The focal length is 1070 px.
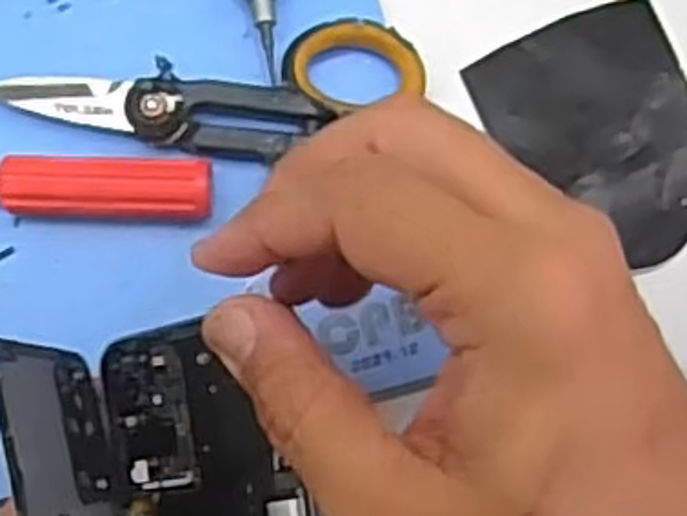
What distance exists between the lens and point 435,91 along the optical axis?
38.7 centimetres

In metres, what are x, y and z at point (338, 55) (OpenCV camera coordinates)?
(-0.001, -0.069, 0.380)

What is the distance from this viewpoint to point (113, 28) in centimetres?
38.0

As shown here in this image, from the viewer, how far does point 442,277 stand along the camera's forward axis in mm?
220

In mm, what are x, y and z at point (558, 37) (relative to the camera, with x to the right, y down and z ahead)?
(78, -79, 394)

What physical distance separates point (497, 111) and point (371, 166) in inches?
6.48

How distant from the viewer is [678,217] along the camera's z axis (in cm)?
38.1

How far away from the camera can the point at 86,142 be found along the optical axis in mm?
365

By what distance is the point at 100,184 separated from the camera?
35.0cm

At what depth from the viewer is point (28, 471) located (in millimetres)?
252

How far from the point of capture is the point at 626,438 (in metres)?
0.228

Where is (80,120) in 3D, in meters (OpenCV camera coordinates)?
(-0.086, -0.044, 0.362)

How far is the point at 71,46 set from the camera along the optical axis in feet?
1.239
